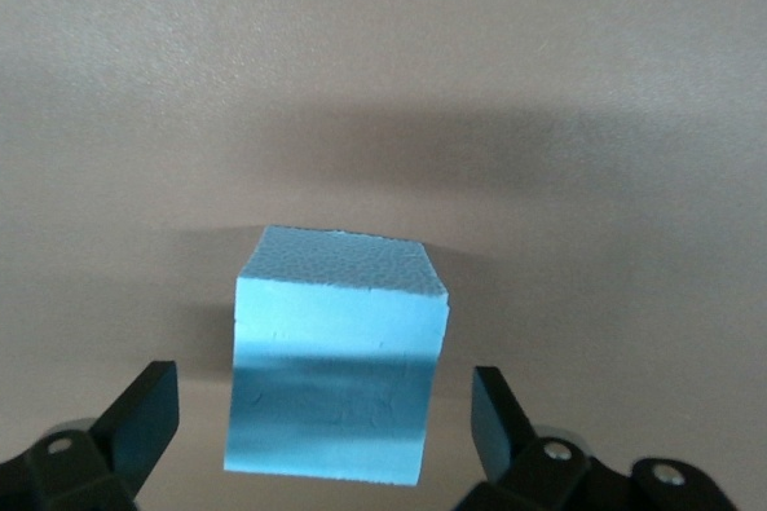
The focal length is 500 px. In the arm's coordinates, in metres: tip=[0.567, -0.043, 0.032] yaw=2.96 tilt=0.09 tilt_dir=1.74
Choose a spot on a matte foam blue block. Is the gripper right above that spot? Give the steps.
Matte foam blue block: pixel (334, 361)
Where the gripper would land: (325, 395)
Gap right in the picture ≈ 0.004 m
Gap up in the picture ≈ 0.023 m
Picture right, in the arm's axes = (cos(yaw), sin(yaw)) = (cos(2.96), sin(2.96)) = (-0.984, 0.181)
Picture up, in the arm's axes = (-sin(yaw), cos(yaw)) = (-0.181, -0.984)
Move = gap right × picture right + gap up × picture up = 0.004 × (-0.984, 0.181) + 0.023 × (-0.181, -0.984) = (-0.008, -0.022) m
Goal = tip + move = (0.567, -0.043) + (-0.008, -0.022) = (0.559, -0.065) m
Length of the move = √((-0.008)² + (-0.022)²) = 0.023 m
Lined up (within 0.02 m)? 0.023 ≥ 0.02, so no
